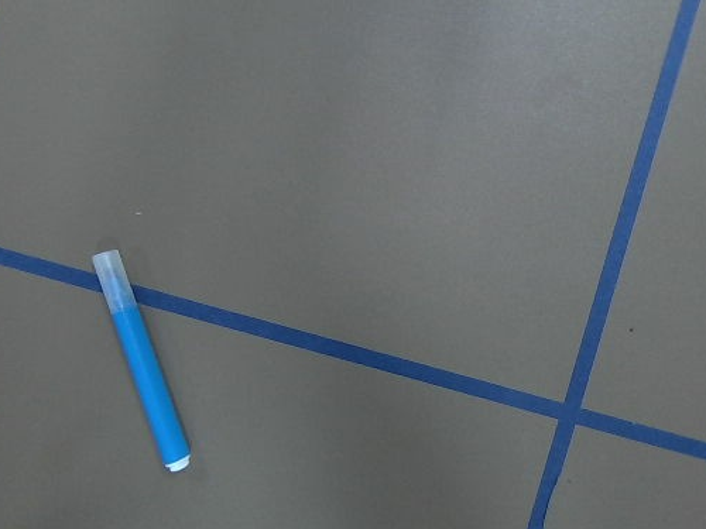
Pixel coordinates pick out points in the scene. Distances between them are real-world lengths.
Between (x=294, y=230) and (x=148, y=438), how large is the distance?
15.1cm

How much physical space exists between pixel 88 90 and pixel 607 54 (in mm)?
306

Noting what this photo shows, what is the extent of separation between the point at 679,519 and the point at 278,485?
0.24 meters

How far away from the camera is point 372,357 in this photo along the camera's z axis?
1.264 ft

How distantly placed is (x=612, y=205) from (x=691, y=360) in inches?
4.02

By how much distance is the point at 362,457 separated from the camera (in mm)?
387

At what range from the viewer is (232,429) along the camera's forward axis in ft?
1.28

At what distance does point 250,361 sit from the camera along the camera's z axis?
388 millimetres

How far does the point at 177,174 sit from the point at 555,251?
22.8 centimetres

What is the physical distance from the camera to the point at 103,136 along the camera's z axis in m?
0.39

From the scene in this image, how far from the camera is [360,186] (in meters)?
0.38

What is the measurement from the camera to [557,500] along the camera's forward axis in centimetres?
38.3

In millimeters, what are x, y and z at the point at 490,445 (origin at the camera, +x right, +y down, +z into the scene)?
(81, 107, 384)

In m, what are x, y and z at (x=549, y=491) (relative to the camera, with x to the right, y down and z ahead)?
(0.116, 0.134, 0.383)

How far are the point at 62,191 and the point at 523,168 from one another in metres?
0.27

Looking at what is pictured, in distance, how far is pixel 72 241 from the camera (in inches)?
15.39

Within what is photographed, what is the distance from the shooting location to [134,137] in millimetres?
388

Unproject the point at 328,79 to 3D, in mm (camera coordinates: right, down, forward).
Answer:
(-14, -109, 382)
